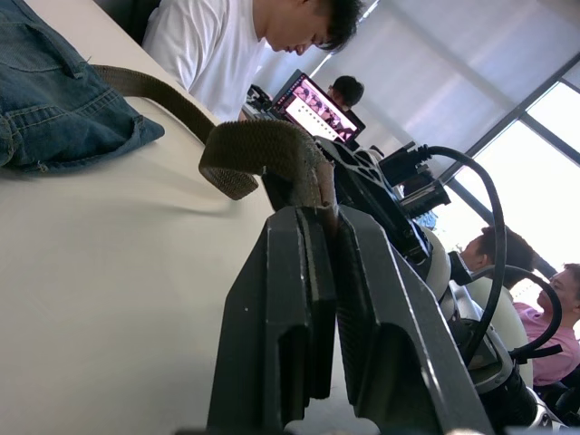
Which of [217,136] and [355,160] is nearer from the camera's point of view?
[217,136]

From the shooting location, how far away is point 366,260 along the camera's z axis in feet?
0.22

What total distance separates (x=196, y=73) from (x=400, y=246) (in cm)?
76.5

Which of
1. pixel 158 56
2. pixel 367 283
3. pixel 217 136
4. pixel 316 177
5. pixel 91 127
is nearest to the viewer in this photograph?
pixel 367 283

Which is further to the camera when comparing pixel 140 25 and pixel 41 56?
pixel 140 25

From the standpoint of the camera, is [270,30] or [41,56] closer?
[41,56]

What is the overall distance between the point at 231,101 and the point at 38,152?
0.79 metres

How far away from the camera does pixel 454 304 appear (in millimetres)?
252

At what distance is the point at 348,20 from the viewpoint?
90.3 centimetres

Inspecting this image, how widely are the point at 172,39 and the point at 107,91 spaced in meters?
0.56

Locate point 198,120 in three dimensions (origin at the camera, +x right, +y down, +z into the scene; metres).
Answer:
(-0.112, -0.115, 0.428)

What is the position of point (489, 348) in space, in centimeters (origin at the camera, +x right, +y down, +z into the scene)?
(15.0, 10.0, 26.3)

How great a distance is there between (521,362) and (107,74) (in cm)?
48.4

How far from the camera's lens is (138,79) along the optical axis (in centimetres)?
40.4

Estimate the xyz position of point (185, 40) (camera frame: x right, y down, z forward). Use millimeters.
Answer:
(-232, -386, 777)

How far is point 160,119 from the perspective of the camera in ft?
1.30

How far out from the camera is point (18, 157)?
0.20 meters

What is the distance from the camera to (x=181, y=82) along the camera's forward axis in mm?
788

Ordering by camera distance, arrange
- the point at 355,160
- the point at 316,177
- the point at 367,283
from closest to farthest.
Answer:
the point at 367,283 < the point at 316,177 < the point at 355,160

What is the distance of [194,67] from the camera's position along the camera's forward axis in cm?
79.3

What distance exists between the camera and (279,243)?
0.227ft

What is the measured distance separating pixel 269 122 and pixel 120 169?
0.20 metres
